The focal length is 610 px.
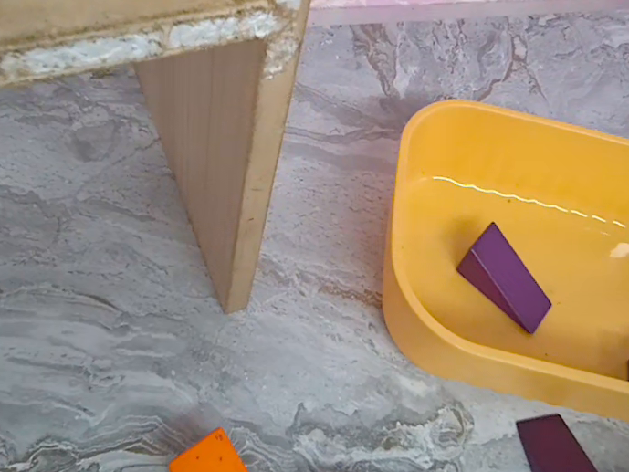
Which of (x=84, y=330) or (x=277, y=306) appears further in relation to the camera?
(x=277, y=306)

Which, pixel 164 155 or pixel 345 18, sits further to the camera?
pixel 345 18

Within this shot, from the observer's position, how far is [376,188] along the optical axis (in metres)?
0.431

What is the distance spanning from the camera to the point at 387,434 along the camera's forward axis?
34.9 centimetres

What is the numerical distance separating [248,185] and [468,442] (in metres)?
0.195

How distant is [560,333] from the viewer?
1.301ft

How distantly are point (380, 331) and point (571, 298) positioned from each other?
13.4 cm

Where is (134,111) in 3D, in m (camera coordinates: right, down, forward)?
(-0.127, -0.083, 0.426)

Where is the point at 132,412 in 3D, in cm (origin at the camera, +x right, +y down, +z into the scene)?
(-9.6, 8.5, 32.9)

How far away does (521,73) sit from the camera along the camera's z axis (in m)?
0.517

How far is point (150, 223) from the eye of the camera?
38.5cm

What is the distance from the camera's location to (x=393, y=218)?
338mm

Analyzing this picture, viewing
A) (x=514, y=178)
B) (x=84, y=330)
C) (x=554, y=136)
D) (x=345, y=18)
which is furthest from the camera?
(x=345, y=18)

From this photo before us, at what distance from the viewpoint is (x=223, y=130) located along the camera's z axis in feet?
0.884

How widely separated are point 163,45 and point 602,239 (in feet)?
1.191

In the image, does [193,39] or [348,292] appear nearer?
[193,39]

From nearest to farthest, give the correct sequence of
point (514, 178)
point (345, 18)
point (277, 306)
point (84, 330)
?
point (84, 330)
point (277, 306)
point (514, 178)
point (345, 18)

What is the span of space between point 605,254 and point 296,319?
22.5 centimetres

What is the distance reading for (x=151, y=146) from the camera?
16.27 inches

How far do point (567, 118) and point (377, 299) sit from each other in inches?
9.37

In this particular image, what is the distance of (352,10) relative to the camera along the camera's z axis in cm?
52.5

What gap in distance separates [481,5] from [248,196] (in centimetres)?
40.1

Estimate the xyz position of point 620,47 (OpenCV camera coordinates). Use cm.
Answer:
(28.1, -16.5, 56.1)
